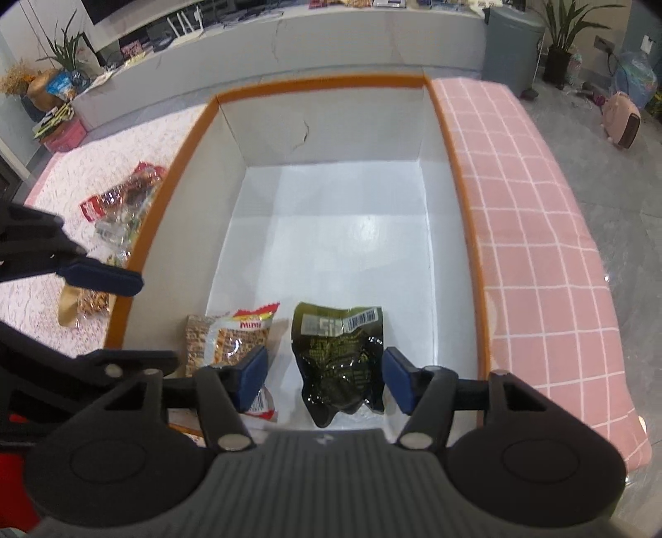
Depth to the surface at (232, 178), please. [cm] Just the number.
33.9
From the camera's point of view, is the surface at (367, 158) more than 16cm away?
yes
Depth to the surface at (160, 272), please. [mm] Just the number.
228
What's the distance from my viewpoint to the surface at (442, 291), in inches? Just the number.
9.7
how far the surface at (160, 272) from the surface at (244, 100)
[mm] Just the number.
197
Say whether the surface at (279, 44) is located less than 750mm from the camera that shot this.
no
